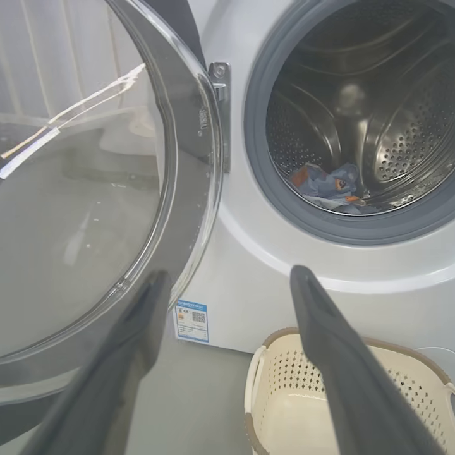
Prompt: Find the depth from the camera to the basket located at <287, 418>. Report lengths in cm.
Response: It's 55.6 centimeters away.

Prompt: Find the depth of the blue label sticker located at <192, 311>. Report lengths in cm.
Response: It's 61.2 centimeters away.

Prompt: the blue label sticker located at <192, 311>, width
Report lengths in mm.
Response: I'd say 66 millimeters.

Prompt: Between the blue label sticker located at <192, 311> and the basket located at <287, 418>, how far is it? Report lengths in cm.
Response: They're about 26.3 centimeters apart.

